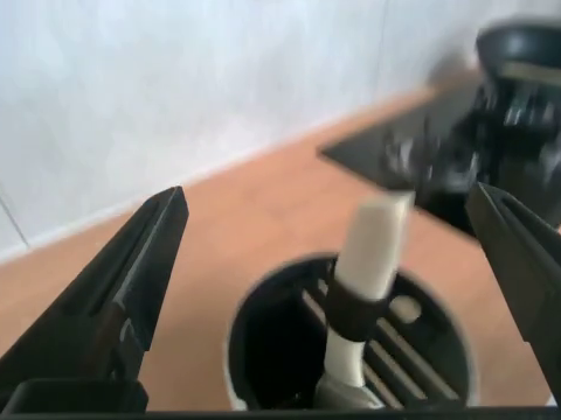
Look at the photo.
Between the spot at (201, 189) and the spot at (81, 147), the one lying at greater depth is the spot at (201, 189).
The range from the camera to the spot at (248, 190) is 666 mm.
Of the spot at (433, 223) and the spot at (56, 209), the camera is closer to the spot at (433, 223).
